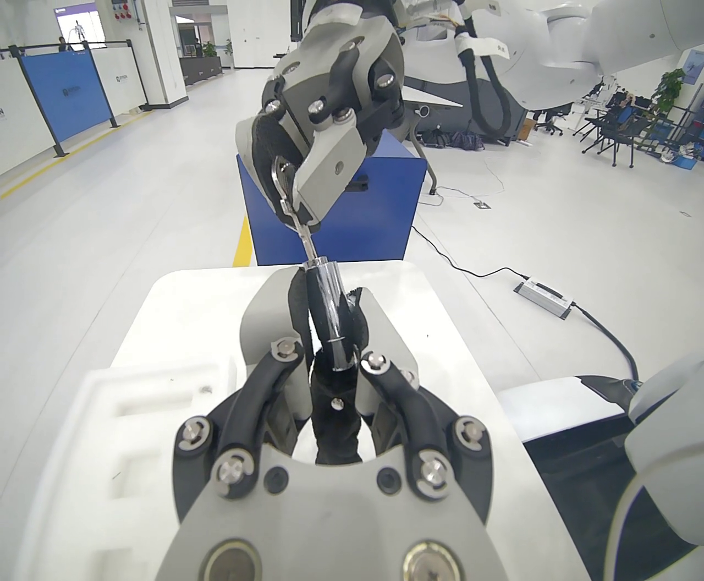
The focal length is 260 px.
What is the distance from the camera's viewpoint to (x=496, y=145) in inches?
163.40

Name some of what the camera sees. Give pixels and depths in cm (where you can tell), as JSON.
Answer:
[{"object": "chrome cylinder lock", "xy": [327, 314], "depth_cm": 11.4}, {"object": "silver key", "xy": [303, 234]}]

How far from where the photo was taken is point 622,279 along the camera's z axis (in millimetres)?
1717

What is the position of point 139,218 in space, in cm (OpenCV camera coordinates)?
(-148.4, -58.4, 192.2)

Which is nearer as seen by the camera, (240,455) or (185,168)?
(240,455)

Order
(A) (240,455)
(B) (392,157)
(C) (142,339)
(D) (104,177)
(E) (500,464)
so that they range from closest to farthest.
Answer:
(A) (240,455)
(E) (500,464)
(C) (142,339)
(B) (392,157)
(D) (104,177)

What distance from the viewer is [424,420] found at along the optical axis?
70 millimetres

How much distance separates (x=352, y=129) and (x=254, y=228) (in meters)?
0.557

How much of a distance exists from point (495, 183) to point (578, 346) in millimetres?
2280

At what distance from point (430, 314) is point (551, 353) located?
1.132 metres

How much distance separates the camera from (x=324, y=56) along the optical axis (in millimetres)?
130

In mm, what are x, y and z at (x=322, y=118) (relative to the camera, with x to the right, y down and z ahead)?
(-7, -81, 118)

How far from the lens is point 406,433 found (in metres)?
0.068

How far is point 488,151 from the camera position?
3.833 metres

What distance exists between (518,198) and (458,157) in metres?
1.261

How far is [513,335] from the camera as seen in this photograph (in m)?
1.306

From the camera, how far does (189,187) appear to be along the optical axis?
2338 millimetres

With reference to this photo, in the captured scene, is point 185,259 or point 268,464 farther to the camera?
point 185,259
